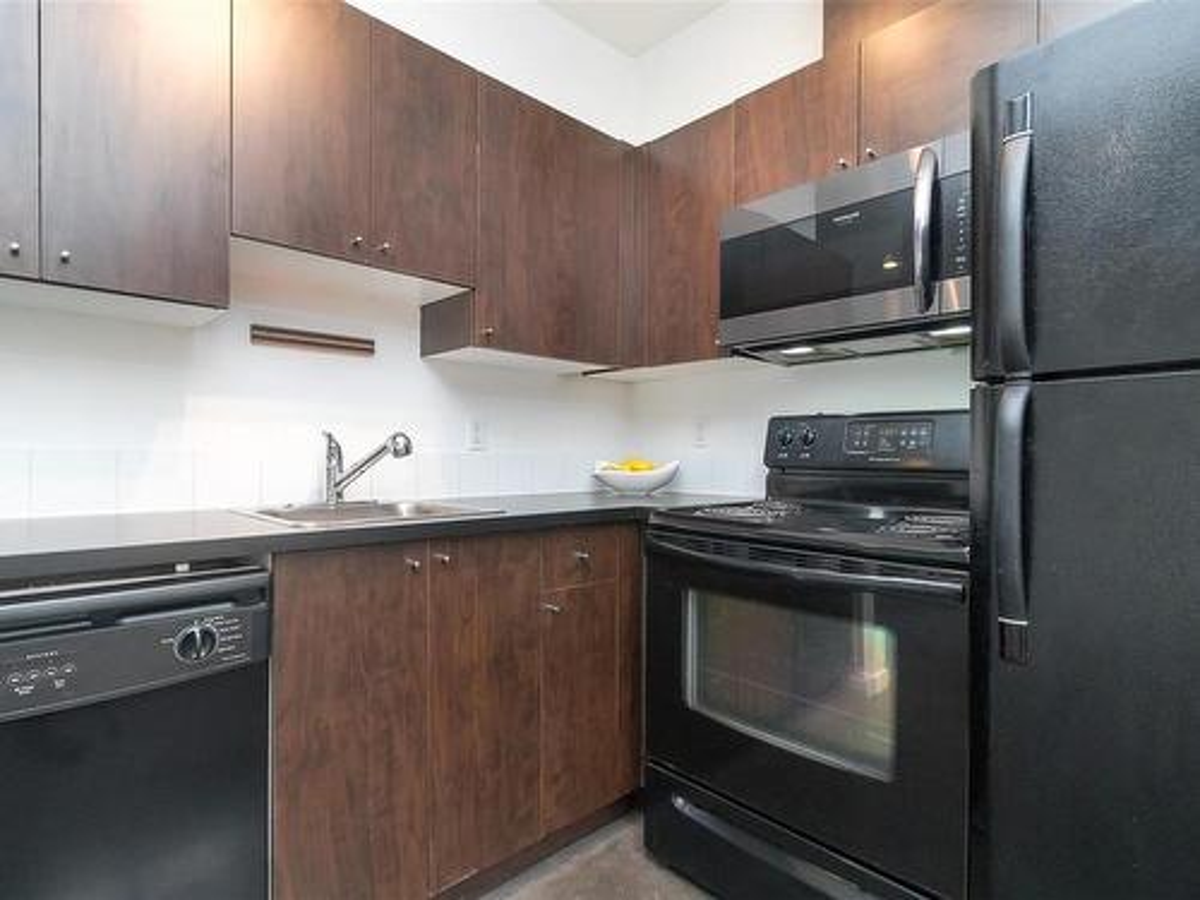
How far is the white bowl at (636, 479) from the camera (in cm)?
238.9
